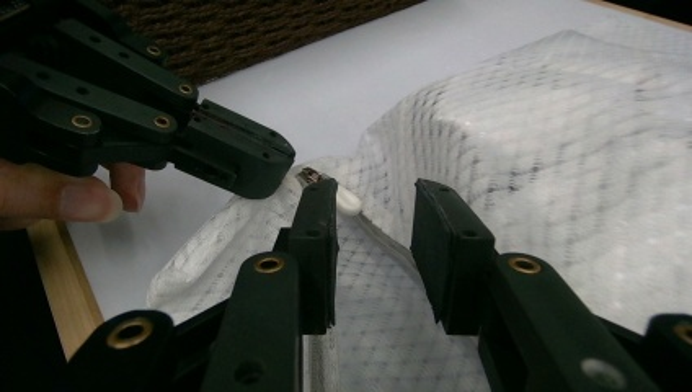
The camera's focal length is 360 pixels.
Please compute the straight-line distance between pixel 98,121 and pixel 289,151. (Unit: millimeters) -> Looks like 62 mm.
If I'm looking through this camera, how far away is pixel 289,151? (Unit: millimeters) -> Roughly 139 mm from the viewpoint.
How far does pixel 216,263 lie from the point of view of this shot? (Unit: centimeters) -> 13.9 cm from the camera.
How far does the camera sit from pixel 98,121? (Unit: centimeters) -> Pixel 98,121 sits about 10.5 cm away.
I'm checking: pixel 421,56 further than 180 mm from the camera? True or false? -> True
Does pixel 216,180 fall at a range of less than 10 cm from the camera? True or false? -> False
